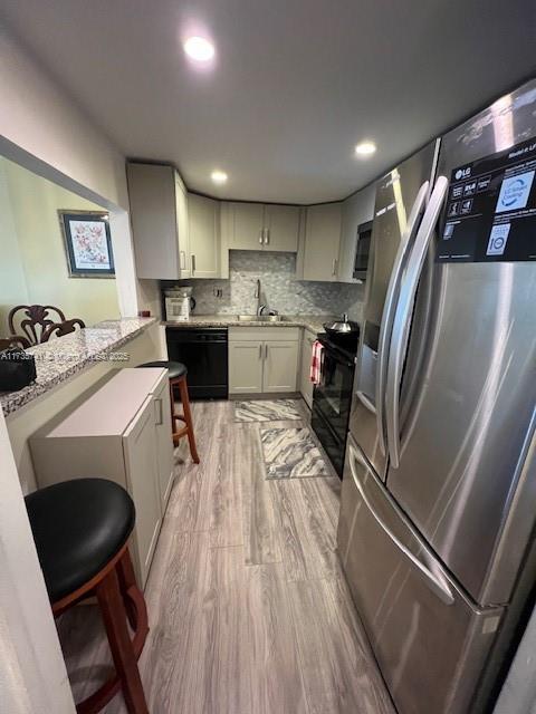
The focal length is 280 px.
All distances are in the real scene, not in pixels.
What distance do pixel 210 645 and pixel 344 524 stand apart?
75 centimetres

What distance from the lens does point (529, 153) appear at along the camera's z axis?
57cm

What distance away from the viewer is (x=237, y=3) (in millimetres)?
868

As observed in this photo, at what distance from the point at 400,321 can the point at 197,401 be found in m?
2.85

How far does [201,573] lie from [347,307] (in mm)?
2989

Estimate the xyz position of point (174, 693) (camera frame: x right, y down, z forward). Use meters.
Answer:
(-0.33, 1.20, 1.02)

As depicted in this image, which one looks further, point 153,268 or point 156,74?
point 153,268

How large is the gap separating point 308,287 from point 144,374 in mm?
2608

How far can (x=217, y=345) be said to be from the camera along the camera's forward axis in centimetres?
313

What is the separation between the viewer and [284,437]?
2.65m

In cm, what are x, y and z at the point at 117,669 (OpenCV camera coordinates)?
(-46, 96, 87)

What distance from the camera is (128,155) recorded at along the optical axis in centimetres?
211

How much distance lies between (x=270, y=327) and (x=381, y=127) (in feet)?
6.39

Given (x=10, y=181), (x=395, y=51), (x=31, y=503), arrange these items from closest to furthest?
(x=31, y=503) → (x=395, y=51) → (x=10, y=181)

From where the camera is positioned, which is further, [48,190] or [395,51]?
[48,190]

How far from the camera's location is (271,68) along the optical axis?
1.15m

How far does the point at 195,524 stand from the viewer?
5.61 feet

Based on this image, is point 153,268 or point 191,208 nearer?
point 153,268

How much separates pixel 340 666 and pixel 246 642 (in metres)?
0.38

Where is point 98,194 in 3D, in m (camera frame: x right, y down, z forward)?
(-1.05, -1.01, 1.77)

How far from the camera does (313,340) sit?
2.92 metres

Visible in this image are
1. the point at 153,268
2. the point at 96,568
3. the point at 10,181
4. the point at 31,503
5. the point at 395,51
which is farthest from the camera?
the point at 10,181

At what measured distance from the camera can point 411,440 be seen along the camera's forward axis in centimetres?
89
